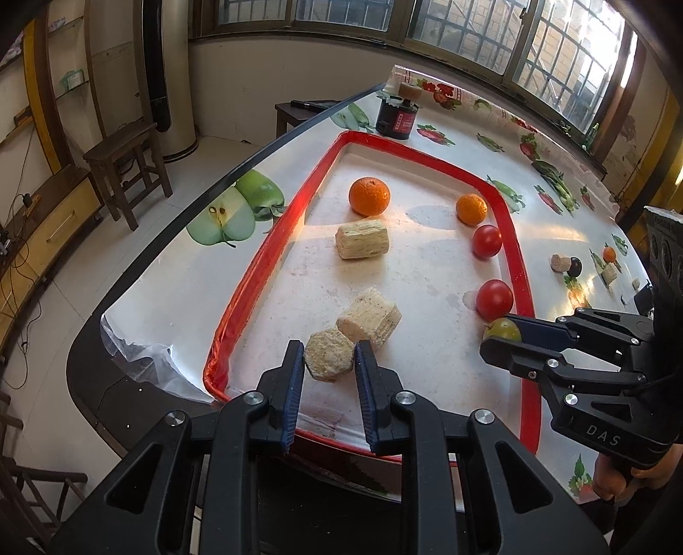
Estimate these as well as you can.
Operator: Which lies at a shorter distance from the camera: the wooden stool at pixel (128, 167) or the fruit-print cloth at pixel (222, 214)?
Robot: fruit-print cloth
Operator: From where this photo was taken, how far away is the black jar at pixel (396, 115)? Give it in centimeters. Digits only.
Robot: 32.5
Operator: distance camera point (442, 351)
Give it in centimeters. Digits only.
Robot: 16.5
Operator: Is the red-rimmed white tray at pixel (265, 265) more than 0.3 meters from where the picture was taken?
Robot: No
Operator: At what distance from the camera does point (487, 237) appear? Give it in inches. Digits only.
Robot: 8.2
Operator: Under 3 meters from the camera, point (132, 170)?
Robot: Yes
